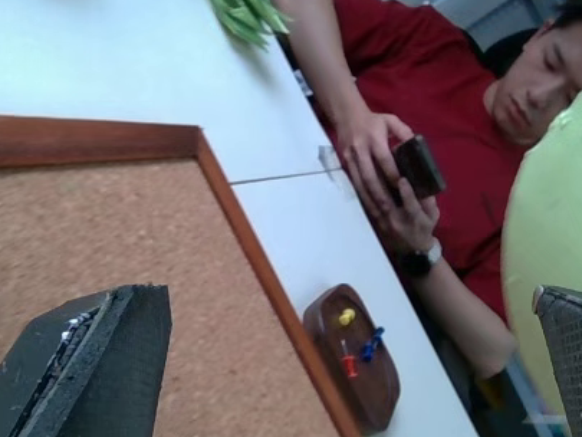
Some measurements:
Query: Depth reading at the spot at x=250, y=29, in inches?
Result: Roughly 19.3 inches.
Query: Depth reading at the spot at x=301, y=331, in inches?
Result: Roughly 11.7 inches.
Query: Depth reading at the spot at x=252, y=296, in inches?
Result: Roughly 11.1 inches.
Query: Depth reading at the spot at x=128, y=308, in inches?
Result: Roughly 3.3 inches.
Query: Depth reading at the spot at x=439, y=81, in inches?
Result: Roughly 38.0 inches.
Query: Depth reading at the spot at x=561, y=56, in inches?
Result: Roughly 33.4 inches.
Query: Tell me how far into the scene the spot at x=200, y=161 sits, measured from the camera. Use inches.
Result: Roughly 11.8 inches.
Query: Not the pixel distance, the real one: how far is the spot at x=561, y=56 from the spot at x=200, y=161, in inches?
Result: Roughly 29.0 inches.
